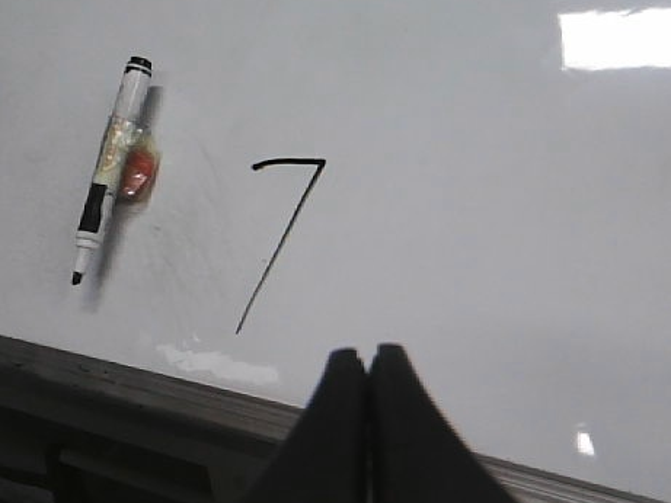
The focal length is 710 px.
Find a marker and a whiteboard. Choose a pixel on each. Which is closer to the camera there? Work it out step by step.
Marker: at (122, 128), depth ≈ 41.4 cm
Whiteboard: at (588, 247), depth ≈ 31.6 cm
Compare the depths: 31.6 < 41.4
Closer: whiteboard
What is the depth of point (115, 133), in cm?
41.3
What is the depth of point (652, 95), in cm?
32.3
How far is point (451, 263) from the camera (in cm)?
33.8
